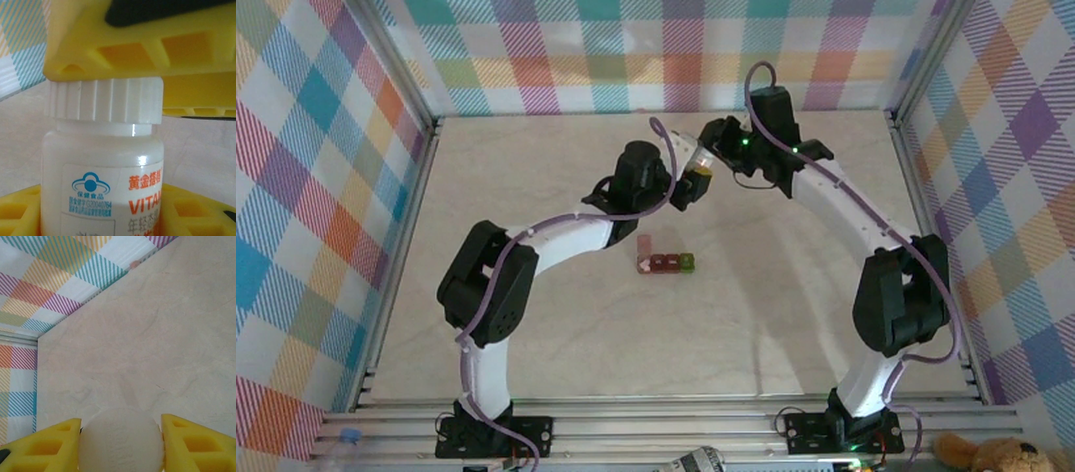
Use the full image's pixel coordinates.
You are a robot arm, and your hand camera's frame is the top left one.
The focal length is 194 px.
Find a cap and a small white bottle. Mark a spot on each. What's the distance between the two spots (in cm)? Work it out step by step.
Cap: pixel (103, 101), depth ≈ 5.1 cm
Small white bottle: pixel (103, 172), depth ≈ 5.1 cm
Offset in the image plane ≈ 1.9 cm
Depth offset = 5.1 - 5.1 = 0.0 cm
Total distance = √(offset in the image plane² + depth offset²) = √(1.9² + 0.0²) = 1.9 cm
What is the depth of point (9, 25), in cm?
34.3
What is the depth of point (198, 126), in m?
0.36
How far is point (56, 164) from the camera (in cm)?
5.5
